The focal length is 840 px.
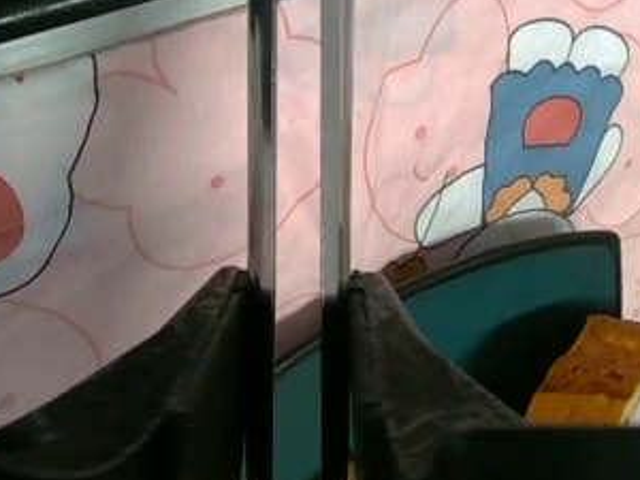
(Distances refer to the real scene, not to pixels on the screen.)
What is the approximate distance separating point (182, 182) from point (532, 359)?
13.8cm

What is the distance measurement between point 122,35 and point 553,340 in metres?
0.174

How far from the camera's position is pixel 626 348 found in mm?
253

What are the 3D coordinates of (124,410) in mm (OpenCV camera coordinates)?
(-20, 17, 86)

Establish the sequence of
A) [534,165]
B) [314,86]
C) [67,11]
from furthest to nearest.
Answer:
[534,165] > [314,86] > [67,11]

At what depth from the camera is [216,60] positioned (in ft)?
0.632

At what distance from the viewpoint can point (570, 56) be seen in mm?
258

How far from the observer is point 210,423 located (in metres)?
0.083

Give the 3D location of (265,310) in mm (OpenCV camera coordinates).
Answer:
(-9, 11, 135)

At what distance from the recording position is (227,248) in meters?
0.214

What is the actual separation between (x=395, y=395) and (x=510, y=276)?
6.67 inches

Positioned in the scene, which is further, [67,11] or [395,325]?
[67,11]

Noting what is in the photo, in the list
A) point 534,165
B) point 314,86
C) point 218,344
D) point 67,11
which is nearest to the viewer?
point 218,344

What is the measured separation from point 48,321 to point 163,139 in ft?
0.162

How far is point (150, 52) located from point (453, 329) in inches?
4.77

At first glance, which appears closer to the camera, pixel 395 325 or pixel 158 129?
pixel 395 325

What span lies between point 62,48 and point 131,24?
0.051 feet

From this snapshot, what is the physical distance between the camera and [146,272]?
0.204 m

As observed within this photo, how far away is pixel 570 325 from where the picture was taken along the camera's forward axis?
0.914 ft

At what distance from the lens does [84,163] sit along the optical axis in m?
0.185

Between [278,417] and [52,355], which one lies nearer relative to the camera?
[52,355]

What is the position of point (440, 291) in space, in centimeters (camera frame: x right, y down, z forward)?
(3.4, 1.4, 23.8)

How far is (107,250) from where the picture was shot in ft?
0.644
